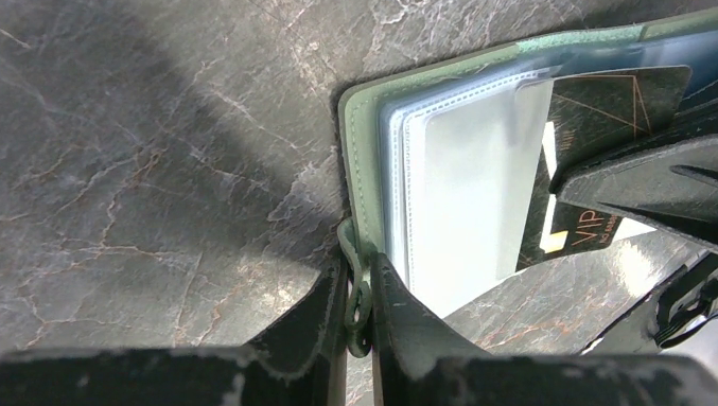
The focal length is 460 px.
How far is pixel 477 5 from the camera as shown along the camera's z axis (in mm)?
122

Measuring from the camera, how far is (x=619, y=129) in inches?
5.86

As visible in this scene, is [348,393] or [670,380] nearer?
[670,380]

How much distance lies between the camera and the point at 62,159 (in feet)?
0.315

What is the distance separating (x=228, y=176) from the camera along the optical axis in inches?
4.57

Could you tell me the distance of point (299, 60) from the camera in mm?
108

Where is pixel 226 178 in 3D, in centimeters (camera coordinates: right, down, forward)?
(-3.3, -0.6, 11.6)

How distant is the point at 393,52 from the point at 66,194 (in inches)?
3.30

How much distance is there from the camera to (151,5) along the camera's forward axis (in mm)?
89

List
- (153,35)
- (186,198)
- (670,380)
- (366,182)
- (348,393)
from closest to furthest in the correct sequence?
1. (670,380)
2. (153,35)
3. (186,198)
4. (366,182)
5. (348,393)

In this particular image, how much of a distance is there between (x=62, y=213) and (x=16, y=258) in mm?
15

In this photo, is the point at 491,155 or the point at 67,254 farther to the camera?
the point at 491,155

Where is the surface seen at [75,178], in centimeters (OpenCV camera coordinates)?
(-6.1, -0.5, 9.9)

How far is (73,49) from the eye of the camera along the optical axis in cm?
8.7

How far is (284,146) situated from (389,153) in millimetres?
29

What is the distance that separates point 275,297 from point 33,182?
0.241 ft

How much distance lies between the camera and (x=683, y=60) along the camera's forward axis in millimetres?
146

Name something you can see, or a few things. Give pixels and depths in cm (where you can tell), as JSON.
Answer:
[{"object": "black credit card", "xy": [602, 118], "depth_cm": 14.6}, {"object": "small green strap", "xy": [361, 303]}, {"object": "clear sleeve", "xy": [470, 181]}]
